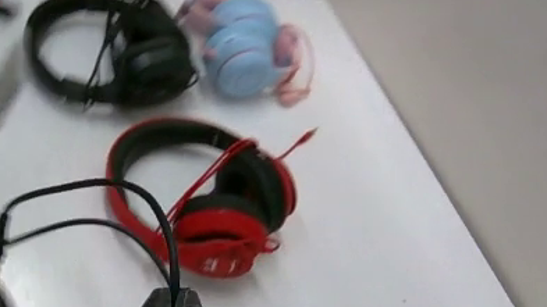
Prompt: Sorting detections by x ascending, would the headphones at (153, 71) come after or before an object sitting exactly at the image centre?
Response: before

Prompt: Set down on a tray, which would leave less free space on it, the headphones or the earcup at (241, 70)?
Response: the headphones

Prompt: If the photo were cut vertically halfway between the earcup and the headphones, would the headphones be on the left or right piece?
Response: left

Prompt: Would a computed width ratio of the earcup over the headphones below one be a mistake?
Response: no

